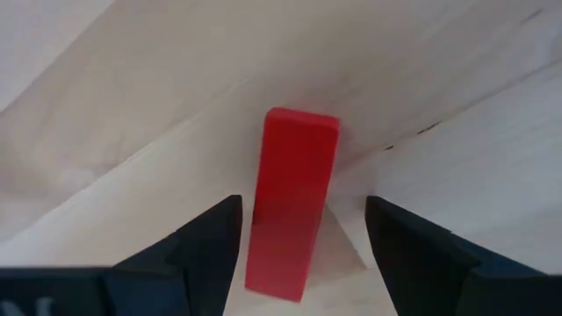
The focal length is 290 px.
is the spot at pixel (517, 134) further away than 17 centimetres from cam no
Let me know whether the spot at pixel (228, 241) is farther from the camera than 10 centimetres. no
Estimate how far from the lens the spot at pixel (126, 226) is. 14.3 centimetres
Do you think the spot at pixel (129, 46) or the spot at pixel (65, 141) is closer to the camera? the spot at pixel (129, 46)
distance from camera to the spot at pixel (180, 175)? 12.5 centimetres
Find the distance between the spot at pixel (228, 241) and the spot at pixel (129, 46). 8.5 centimetres
